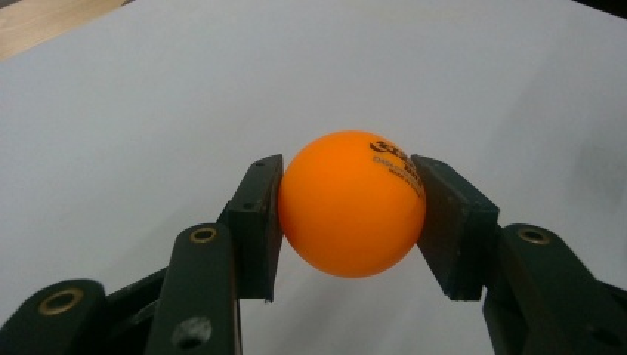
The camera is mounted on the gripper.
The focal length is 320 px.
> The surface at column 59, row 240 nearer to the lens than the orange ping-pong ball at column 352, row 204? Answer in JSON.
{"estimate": false}
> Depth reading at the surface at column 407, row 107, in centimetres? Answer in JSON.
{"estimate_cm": 21.1}
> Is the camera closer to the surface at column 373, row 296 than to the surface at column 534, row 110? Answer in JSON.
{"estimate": true}
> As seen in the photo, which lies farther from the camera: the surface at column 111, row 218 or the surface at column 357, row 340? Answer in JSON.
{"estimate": "surface at column 111, row 218"}
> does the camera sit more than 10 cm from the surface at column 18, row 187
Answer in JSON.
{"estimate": true}
